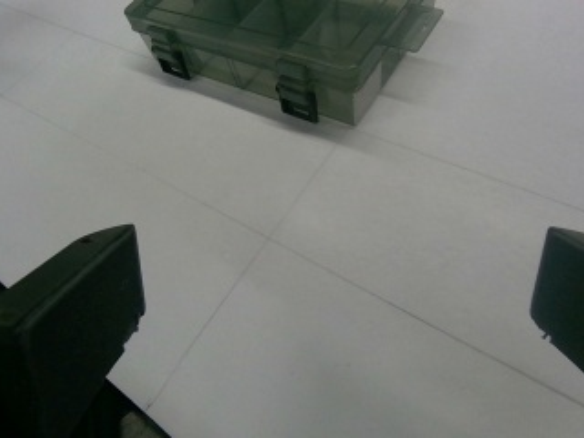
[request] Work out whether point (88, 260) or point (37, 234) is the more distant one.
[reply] point (37, 234)
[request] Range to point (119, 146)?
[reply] 29.6 cm
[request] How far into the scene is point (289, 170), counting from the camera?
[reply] 25.4 cm
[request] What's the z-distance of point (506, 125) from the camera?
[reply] 23.9 cm
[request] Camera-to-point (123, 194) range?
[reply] 27.2 cm
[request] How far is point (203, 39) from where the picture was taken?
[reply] 26.8 cm
